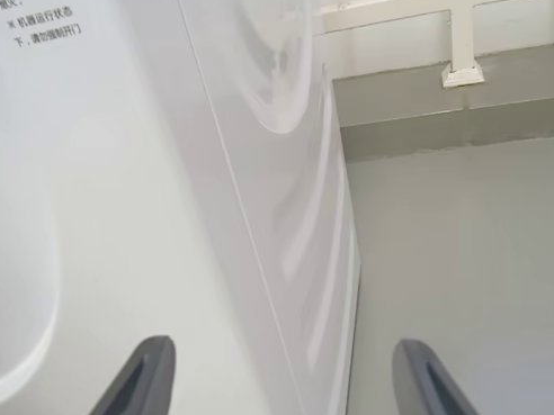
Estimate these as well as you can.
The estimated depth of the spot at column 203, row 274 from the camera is 25.9 centimetres.
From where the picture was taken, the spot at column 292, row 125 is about 41.5 centimetres away.
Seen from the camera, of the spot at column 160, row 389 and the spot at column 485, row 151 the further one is the spot at column 485, row 151.
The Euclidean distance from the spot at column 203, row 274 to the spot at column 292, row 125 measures 18.7 centimetres.
